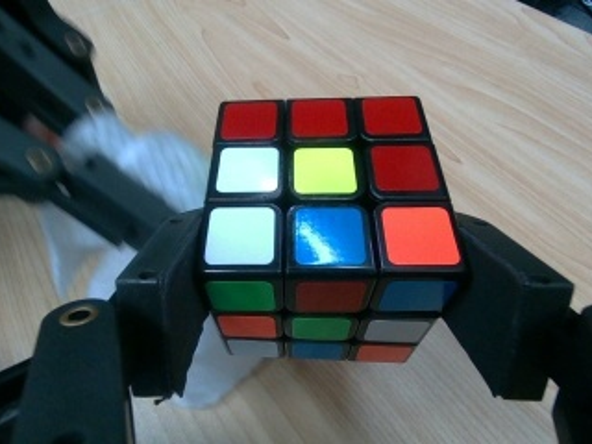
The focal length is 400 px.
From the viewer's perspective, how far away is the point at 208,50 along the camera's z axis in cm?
32.1

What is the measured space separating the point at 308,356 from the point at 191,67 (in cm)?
26.9

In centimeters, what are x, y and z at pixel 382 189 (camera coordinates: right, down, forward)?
(1.7, -0.6, 8.0)

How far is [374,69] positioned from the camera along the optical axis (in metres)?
0.302

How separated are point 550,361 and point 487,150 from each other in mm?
210

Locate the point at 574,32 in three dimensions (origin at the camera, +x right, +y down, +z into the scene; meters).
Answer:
(0.223, -0.152, 0.328)

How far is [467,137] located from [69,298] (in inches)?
9.70

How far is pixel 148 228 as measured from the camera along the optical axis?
10.5 cm

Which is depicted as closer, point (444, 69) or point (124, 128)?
point (124, 128)

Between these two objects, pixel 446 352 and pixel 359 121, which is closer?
pixel 359 121

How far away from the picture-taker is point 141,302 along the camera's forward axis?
0.061 meters

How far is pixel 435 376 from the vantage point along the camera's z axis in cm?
17.2

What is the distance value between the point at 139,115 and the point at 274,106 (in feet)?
0.698

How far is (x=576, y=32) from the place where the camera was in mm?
328

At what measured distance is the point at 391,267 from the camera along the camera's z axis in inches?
2.79

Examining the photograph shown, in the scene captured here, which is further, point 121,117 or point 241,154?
point 121,117

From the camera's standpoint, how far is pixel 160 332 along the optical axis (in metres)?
0.063
